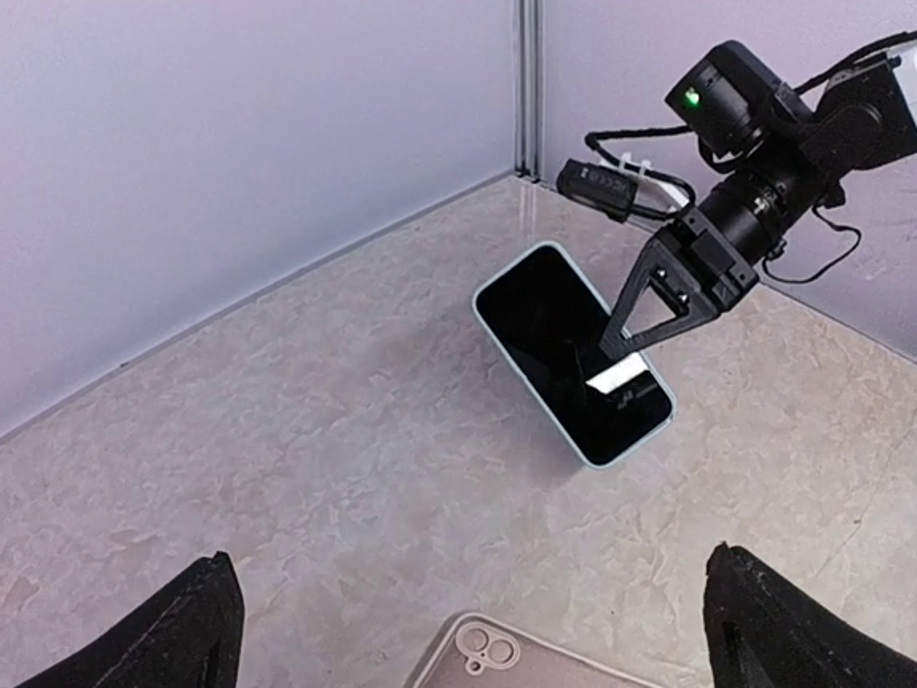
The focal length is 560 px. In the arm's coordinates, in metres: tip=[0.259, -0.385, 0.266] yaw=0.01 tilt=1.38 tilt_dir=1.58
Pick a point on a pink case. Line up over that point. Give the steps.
Pink case: at (484, 655)
Spot straight below the gripper: below the picture
Offset right in the picture: about 0.005 m
Offset up in the picture: about 0.071 m
Picture right, in the arm's axes = (cos(yaw), sin(yaw)) = (cos(0.01), sin(0.01)) = (1.000, 0.010)
Picture up, in the arm's axes = (-sin(yaw), cos(yaw)) = (-0.010, 1.000)
Move = offset right * picture right + offset up * picture up = 0.005 * (1.000, 0.010) + 0.071 * (-0.010, 1.000) = (0.004, 0.071) m
Target = tip + move = (0.259, -0.385) + (0.004, 0.071) = (0.263, -0.314) m
Length of the move = sqrt(0.004^2 + 0.071^2) = 0.071 m
Lined up before moving (within 0.02 m)? 0.071 >= 0.02, so no
